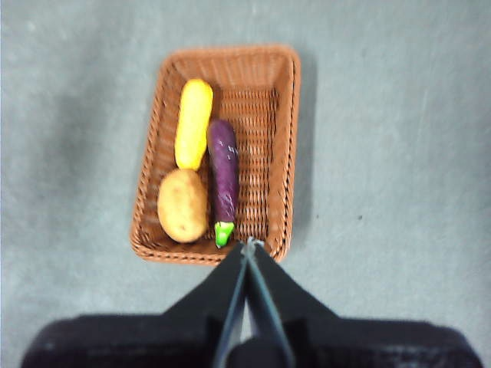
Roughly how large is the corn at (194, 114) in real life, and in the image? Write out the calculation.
True size ≈ 12.8 cm
Endpoints: (187, 169), (199, 79)
Apparent size = √((199 - 187)² + (169 - 79)²) = 91 px
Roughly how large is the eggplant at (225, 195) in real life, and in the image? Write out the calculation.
True size ≈ 15.6 cm
Endpoints: (220, 119), (229, 238)
Apparent size = √((229 - 220)² + (238 - 119)²) = 119 px
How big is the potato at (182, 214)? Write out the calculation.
True size ≈ 9.0 cm
Endpoints: (182, 169), (182, 242)
Apparent size = 242 - 169 = 73 px
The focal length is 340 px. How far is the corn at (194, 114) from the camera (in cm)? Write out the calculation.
Depth = focal length × true size / apparent size = 340 × 12.8 / 91 = 47.8 cm
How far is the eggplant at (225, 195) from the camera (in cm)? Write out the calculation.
Depth = focal length × true size / apparent size = 340 × 15.6 / 119 = 44.6 cm
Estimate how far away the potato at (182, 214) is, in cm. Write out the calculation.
Depth = focal length × true size / apparent size = 340 × 9.0 / 73 = 41.9 cm
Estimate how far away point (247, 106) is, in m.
0.50
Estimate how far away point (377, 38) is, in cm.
51.0
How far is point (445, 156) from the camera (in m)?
0.45
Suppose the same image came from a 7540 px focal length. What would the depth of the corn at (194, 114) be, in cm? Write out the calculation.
Depth = focal length × true size / apparent size = 7540 × 12.8 / 91 = 1060.6 cm
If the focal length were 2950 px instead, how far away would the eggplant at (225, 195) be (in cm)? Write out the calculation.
Depth = focal length × true size / apparent size = 2950 × 15.6 / 119 = 386.7 cm
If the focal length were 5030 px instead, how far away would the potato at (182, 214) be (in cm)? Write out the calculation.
Depth = focal length × true size / apparent size = 5030 × 9.0 / 73 = 620.1 cm
